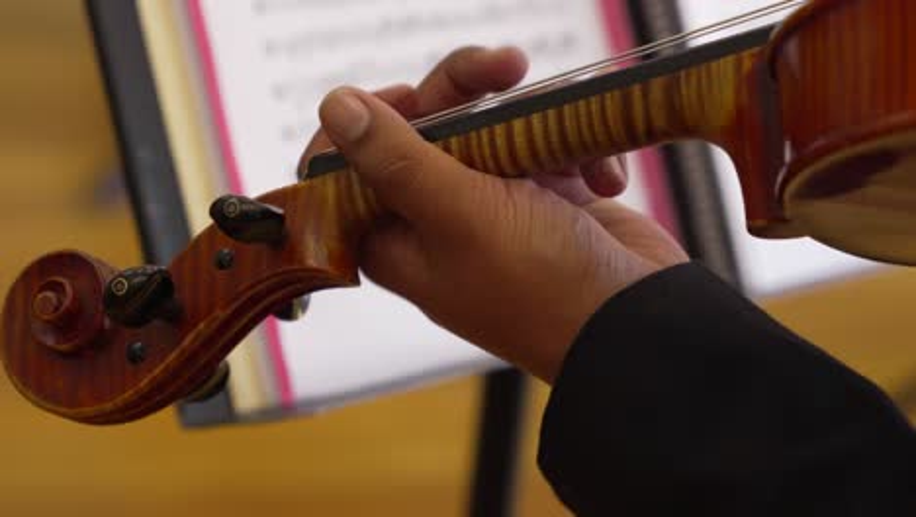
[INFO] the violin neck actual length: 5.5 inches
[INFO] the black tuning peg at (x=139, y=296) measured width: 0.7 inches
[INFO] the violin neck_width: 0.9 inches
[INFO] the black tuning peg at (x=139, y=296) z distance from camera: 24.8 inches
